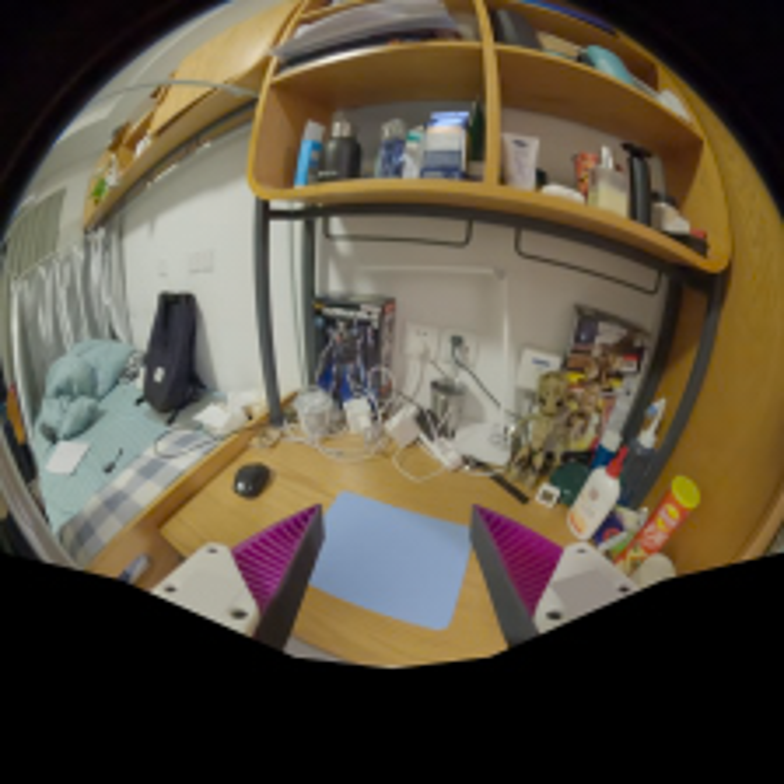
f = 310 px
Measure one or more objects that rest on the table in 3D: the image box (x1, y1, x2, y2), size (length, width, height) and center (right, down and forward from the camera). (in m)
- black computer mouse: [234, 462, 270, 497], [0.078, 0.057, 0.033], [-0.283, 0.181, 0.558] m

